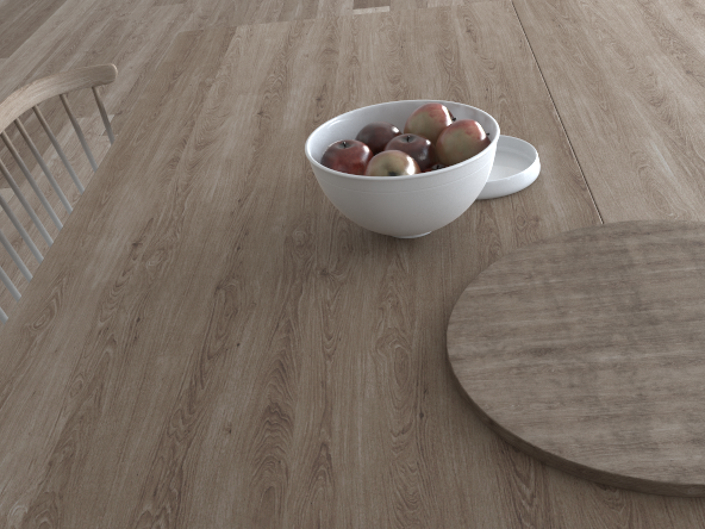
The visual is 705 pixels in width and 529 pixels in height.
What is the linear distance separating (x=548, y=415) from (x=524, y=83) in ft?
3.81

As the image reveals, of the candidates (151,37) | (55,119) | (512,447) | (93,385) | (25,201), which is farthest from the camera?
(151,37)

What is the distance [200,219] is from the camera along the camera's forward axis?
1873 mm

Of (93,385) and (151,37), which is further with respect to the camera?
(151,37)

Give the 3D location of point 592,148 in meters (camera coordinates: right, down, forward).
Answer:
(0.45, -0.22, 1.94)

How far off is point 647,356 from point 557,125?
31.9 inches

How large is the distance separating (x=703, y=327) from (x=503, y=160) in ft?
2.11

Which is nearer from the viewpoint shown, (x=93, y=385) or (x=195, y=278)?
(x=93, y=385)

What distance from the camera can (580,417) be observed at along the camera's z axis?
1.26 metres

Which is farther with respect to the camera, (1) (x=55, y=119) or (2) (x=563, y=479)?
(1) (x=55, y=119)

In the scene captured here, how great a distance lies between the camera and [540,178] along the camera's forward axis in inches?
73.2

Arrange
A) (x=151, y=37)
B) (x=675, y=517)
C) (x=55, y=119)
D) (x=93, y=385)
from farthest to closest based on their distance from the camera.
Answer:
(x=151, y=37)
(x=55, y=119)
(x=93, y=385)
(x=675, y=517)

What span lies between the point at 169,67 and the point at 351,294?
127 cm

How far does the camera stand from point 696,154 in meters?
1.87

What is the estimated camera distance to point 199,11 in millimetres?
5902

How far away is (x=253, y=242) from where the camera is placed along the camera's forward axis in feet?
5.83

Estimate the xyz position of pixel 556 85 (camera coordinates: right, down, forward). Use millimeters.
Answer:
(443, -387, 2244)

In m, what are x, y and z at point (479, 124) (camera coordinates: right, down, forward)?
(0.20, -0.22, 1.66)

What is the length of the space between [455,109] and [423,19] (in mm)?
1067

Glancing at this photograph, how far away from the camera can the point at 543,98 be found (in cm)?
219

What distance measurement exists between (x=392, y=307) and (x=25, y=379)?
1.70 ft

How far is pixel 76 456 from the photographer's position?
52.9 inches

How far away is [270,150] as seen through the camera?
211 centimetres
